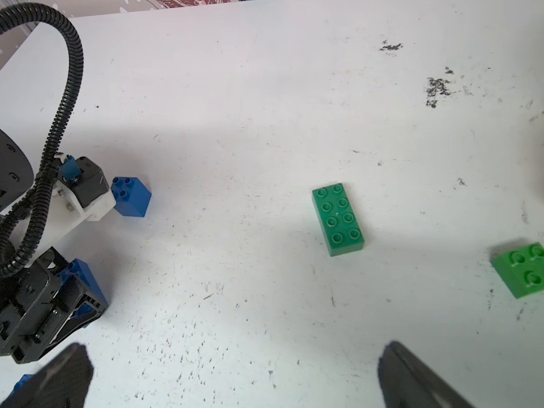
Would the green oblong studded brick at <340, 229> be close enough for the gripper if its fingertips can move just 90 millimeters?
=> No
Relative position in the image: is the green oblong studded brick at <340, 229> right or left of the small blue brick at <132, 196>?
=> Right
